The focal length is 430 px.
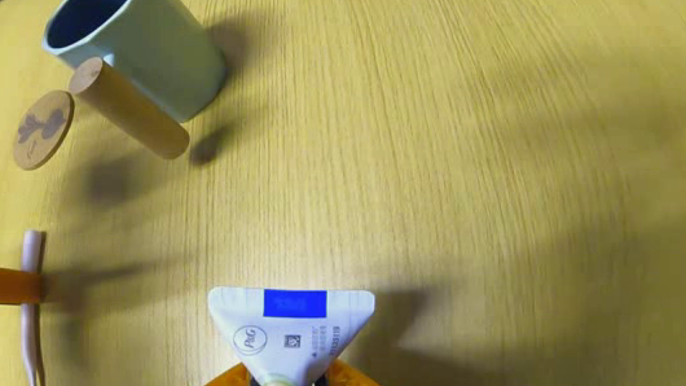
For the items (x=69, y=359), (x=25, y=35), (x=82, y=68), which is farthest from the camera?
(x=25, y=35)

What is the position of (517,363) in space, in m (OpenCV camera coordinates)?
(0.083, 0.087, 0.166)

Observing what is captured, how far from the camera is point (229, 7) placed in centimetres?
27.4

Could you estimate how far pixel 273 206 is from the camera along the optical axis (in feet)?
0.71

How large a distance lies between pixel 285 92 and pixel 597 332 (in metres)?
0.22

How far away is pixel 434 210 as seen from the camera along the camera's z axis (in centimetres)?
19.8

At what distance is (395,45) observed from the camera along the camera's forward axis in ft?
0.76

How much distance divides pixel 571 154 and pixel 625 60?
0.09 metres

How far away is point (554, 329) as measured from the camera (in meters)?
0.17

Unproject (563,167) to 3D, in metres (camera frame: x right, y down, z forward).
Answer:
(0.112, -0.014, 0.190)

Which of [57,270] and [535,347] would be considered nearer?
[535,347]

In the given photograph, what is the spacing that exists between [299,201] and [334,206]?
0.062 ft

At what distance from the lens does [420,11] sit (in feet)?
0.78

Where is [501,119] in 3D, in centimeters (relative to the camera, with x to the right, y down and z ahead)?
(8.4, -4.3, 20.5)

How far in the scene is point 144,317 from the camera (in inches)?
8.36

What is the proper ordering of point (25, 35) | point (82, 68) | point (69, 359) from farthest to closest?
point (25, 35), point (69, 359), point (82, 68)

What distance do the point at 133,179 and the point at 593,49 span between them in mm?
301

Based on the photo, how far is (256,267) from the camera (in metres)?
0.21

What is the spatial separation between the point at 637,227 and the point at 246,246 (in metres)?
0.20

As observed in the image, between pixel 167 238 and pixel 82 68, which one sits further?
pixel 167 238

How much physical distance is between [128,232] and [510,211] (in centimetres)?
21.7

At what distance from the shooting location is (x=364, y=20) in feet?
0.80

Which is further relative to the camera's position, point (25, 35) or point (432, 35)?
point (25, 35)
